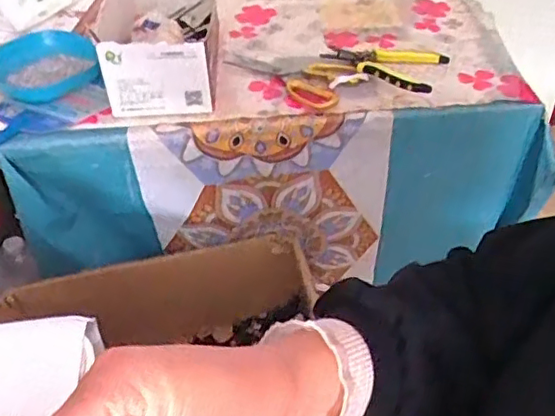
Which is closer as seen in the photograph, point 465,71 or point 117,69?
point 117,69

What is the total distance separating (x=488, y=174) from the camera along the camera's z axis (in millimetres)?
819

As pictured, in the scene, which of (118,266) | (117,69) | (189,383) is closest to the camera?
(189,383)

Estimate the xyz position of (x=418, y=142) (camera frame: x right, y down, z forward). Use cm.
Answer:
(18.3, -8.5, 78.4)

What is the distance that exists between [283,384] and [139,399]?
0.065 metres

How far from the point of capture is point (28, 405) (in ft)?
1.620

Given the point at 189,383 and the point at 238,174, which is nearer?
the point at 189,383

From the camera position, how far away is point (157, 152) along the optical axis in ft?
2.447

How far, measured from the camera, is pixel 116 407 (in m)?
0.216

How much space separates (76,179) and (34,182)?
0.050m

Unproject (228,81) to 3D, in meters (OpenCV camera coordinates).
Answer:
(-0.063, -0.165, 0.807)

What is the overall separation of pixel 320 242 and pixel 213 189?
18.7 centimetres

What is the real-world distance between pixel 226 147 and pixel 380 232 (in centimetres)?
28.3

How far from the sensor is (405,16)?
3.042ft

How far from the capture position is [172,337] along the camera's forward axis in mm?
958

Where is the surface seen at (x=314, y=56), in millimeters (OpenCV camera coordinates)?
(50, -203, 825)

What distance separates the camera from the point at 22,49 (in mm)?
845

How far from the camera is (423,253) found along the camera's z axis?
91.7 centimetres

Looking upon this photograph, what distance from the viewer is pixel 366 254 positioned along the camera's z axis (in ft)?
3.048

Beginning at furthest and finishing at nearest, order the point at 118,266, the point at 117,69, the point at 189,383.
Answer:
the point at 118,266, the point at 117,69, the point at 189,383

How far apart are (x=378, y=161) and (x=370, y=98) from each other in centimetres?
8.5

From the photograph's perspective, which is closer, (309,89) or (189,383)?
(189,383)

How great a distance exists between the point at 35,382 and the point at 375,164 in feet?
1.583
